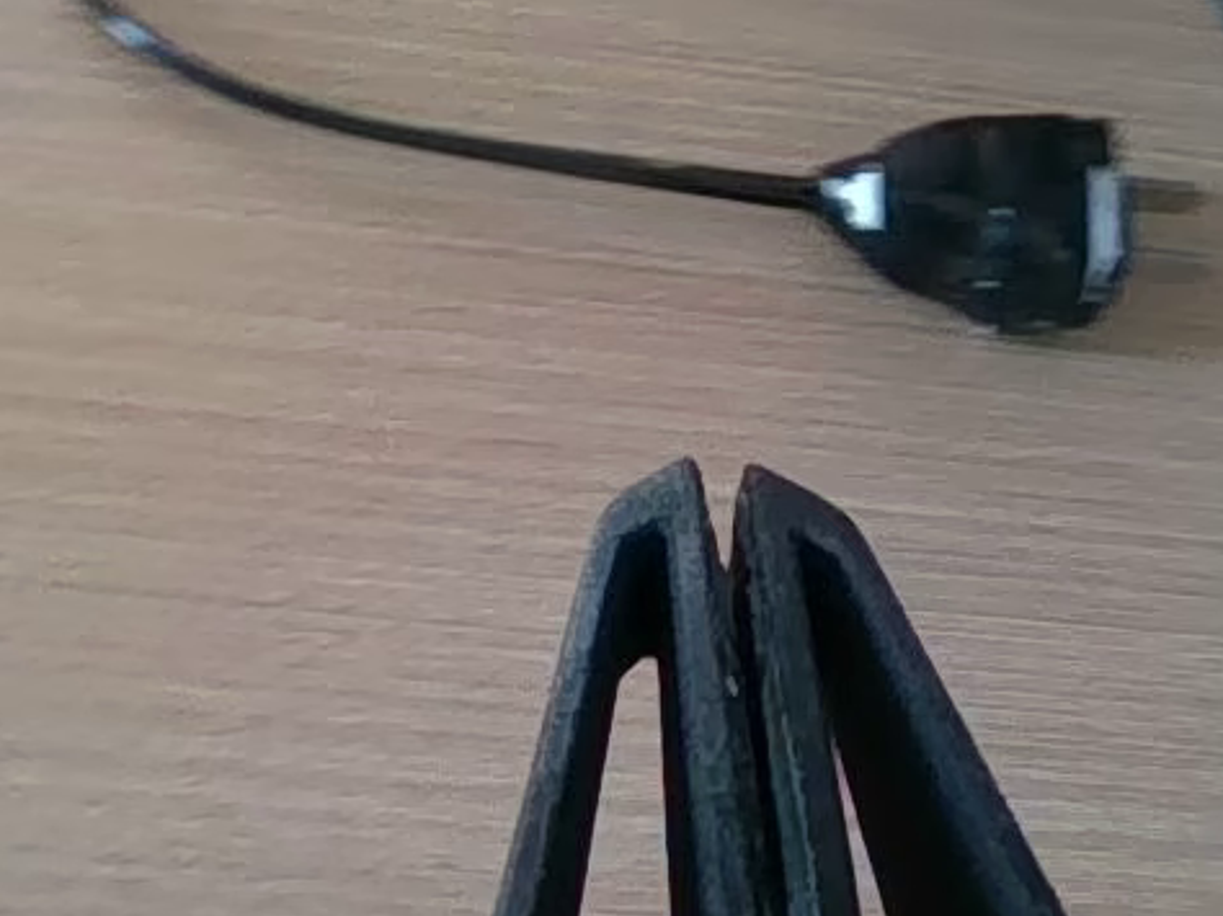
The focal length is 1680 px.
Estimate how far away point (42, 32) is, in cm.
26.5
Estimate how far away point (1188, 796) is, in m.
0.224
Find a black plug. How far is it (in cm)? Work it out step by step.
Position in the image: (981, 207)
Endpoints: (908, 132), (1113, 292)
Span in pixels = sqrt((1113 - 908)**2 + (292 - 132)**2) = 260 px
Physical span ~ 3.8 cm
Depth = focal length * physical span / span in pixels = 1680 * 3.8 / 260 = 24.6 cm
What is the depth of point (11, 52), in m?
0.262
